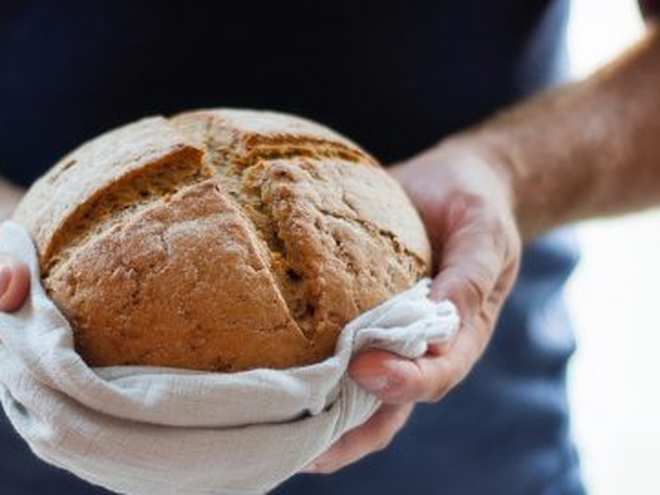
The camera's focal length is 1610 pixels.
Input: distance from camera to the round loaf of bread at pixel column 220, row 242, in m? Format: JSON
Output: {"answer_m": 0.790}
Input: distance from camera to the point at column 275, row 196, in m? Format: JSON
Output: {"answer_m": 0.824}
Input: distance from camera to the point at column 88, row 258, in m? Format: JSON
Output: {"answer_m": 0.803}
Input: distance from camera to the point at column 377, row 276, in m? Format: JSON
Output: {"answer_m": 0.819}
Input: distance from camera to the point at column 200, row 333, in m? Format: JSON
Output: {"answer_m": 0.778}
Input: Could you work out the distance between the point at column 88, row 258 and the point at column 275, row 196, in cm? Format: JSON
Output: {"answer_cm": 10.1}
